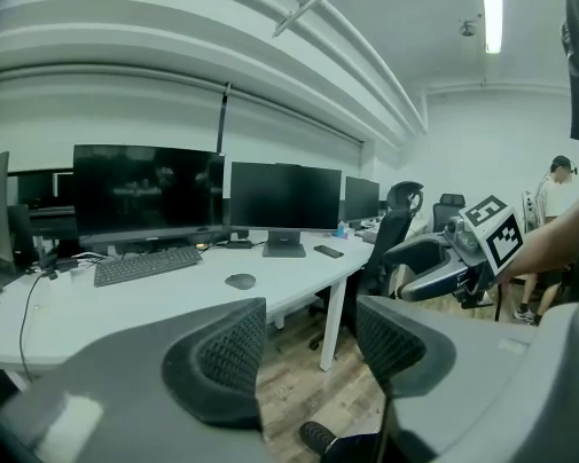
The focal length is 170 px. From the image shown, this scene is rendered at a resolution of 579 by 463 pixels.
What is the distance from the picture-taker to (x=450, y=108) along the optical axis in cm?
161.6

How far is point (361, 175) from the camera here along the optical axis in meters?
2.08

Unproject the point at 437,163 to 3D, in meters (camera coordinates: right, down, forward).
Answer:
(2.292, -1.036, 1.988)

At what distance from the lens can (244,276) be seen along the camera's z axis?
1.959ft

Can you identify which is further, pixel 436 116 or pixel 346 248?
pixel 436 116

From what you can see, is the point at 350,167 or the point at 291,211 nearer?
the point at 291,211

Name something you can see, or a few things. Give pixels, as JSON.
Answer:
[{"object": "long tube light", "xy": [488, 2]}]

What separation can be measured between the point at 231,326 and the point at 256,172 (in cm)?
79.4

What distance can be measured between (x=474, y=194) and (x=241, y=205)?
3.09 metres

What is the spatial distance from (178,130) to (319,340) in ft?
5.55

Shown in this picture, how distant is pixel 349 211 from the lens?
1.17 meters

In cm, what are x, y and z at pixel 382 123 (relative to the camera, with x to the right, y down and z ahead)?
(113.2, -134.6, 170.7)

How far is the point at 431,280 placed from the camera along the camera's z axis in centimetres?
16.8

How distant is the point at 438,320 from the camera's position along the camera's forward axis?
4.9cm

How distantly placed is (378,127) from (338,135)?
66.1 centimetres

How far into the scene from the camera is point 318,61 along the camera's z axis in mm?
976

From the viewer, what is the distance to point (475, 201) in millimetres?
1683
